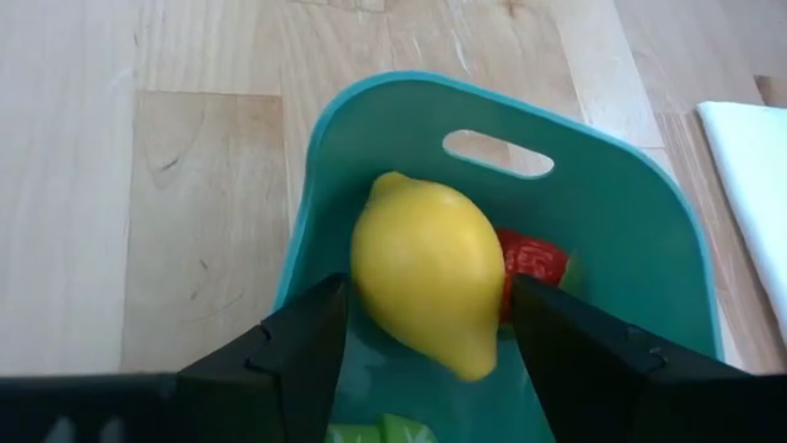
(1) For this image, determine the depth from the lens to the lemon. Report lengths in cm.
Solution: 10.0
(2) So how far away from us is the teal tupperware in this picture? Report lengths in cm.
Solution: 11.5
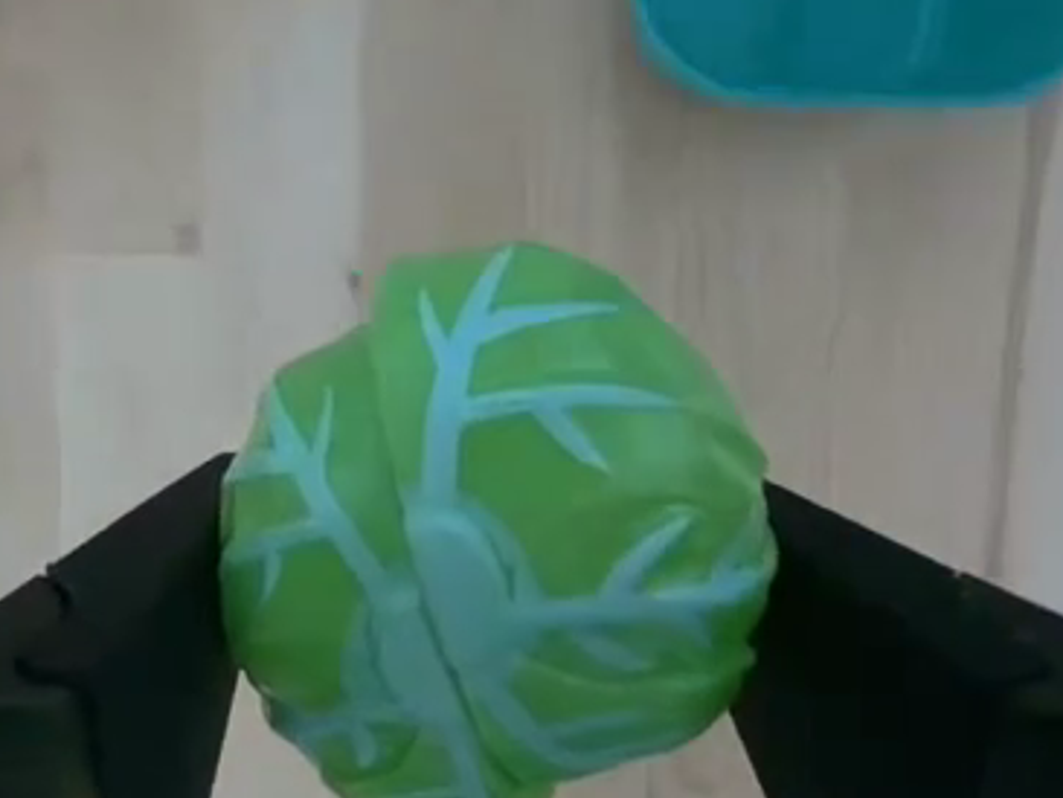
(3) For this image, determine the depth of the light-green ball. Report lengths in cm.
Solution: 7.3
